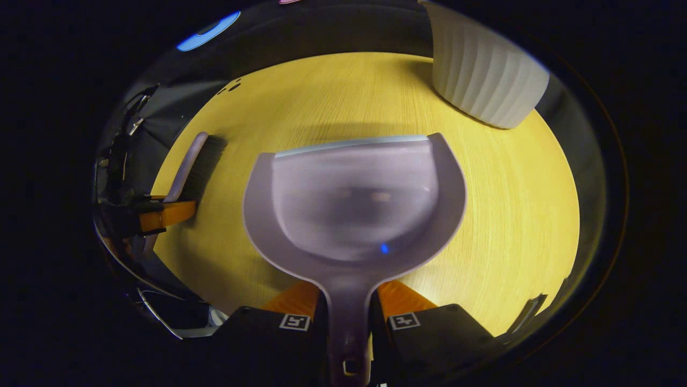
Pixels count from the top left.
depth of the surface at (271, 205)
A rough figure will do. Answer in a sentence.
From the lens, the surface at (271, 205) is about 18 cm away.

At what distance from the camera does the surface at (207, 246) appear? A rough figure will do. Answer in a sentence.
Along the camera's viewing axis, the surface at (207, 246) is 20 cm out.

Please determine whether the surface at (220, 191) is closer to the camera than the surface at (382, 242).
no

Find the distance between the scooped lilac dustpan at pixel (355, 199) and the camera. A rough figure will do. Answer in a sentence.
The z-distance from the camera to the scooped lilac dustpan at pixel (355, 199) is 17 cm.

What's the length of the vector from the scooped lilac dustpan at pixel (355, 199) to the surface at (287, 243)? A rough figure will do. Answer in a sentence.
Measured point to point, the scooped lilac dustpan at pixel (355, 199) and the surface at (287, 243) are 8 cm apart.

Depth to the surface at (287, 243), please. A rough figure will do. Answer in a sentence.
From where the picture was taken, the surface at (287, 243) is about 16 cm away.

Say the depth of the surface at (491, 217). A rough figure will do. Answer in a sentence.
In this image, the depth of the surface at (491, 217) is roughly 14 cm.

